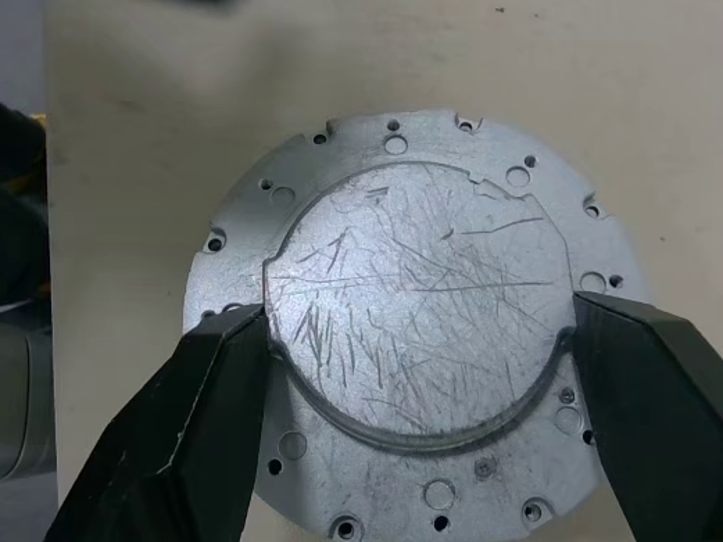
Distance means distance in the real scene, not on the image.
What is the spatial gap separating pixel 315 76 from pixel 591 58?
0.274ft

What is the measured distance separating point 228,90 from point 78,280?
0.066m

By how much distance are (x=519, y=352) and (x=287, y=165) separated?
59mm

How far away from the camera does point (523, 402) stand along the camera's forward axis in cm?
9.2

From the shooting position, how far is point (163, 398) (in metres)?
0.067

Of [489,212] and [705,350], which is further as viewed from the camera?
[489,212]

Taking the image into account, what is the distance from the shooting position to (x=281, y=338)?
3.79 inches

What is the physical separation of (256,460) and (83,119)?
114mm

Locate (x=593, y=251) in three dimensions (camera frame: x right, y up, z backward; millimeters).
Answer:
(44, 4, -105)

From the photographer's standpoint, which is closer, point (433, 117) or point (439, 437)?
point (439, 437)

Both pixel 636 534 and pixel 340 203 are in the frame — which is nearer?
pixel 636 534

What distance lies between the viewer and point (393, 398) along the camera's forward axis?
0.091m

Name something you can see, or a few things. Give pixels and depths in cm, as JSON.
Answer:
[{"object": "scratched round grey metal lid", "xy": [421, 325], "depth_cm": 9.6}]

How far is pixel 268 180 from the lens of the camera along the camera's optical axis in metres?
0.113

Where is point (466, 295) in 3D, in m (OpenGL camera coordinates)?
(0.019, -0.004, -0.097)

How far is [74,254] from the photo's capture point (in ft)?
0.457

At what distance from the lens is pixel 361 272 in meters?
0.100

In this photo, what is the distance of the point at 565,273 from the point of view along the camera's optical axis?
100 millimetres
